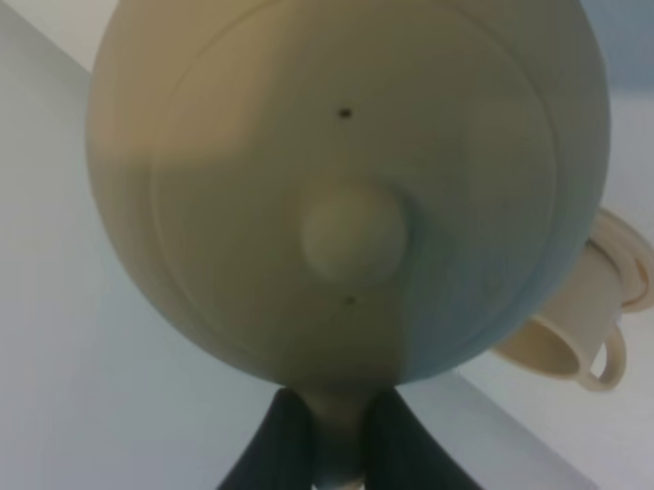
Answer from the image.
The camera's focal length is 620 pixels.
distance from the spot at (166, 76) to the brown teapot located at (347, 195)? (in centimeters) roughly 2.9 cm
Which is closer to the camera if you compare the brown teapot located at (347, 195) and the spot at (266, 397)? the brown teapot located at (347, 195)
Estimate how far the spot at (101, 427) lies from the spot at (49, 115) in the physical scene. (in centimeters) roughly 19.2 cm
Compute the norm of the vector from the spot at (75, 330) to the spot at (63, 271). (in centimeters) roughly 3.7 cm
What's the z-distance of the spot at (166, 76) from the camera? (in centimeters) roughly 8.3 cm
Depth of the spot at (244, 262) from the viewer? (in centimeters) roughly 9.1 cm
